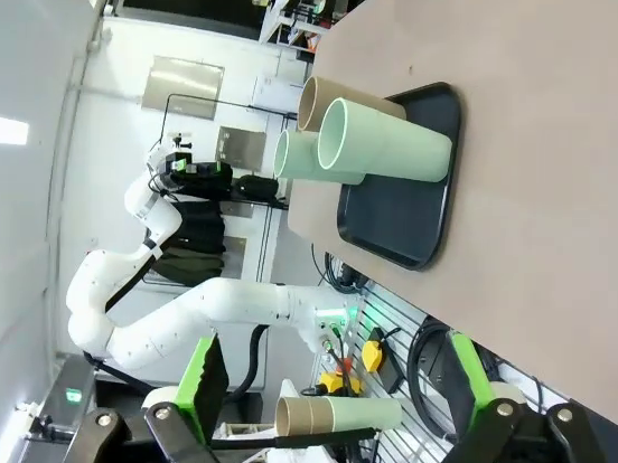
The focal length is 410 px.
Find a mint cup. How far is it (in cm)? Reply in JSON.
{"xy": [362, 140], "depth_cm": 44.1}
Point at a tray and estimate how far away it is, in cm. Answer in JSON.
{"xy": [394, 218], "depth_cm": 62.2}
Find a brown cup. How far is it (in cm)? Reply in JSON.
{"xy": [319, 91], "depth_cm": 55.4}
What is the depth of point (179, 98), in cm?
399.5
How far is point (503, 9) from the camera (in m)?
0.418
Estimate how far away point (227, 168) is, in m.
4.070
